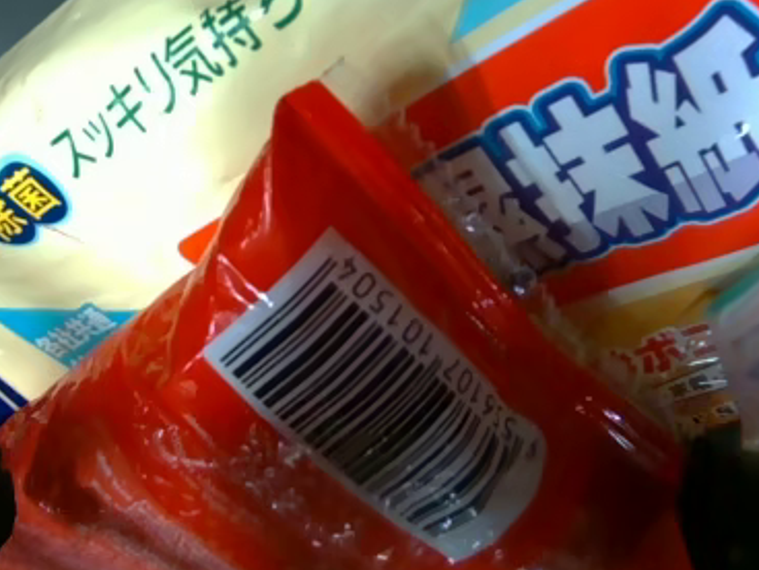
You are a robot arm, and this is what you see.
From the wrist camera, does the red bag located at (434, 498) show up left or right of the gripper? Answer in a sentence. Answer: The answer is right.
